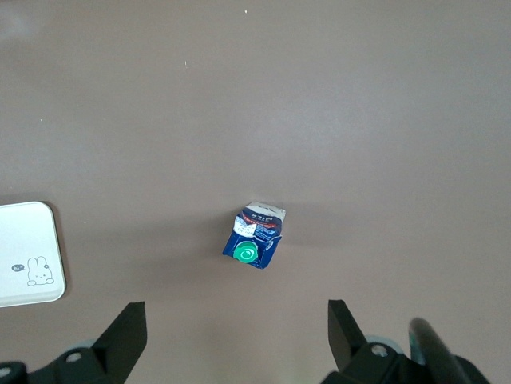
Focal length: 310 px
Is the green cap seen at (245, 252) within 0.15 m of the gripper's fingertips in a straight line? Return a boolean. -> False
With a forward move of 0.2 m, do the fingertips end up short of where they'd be level with the milk carton seen at (254, 239)? Return a boolean. -> True
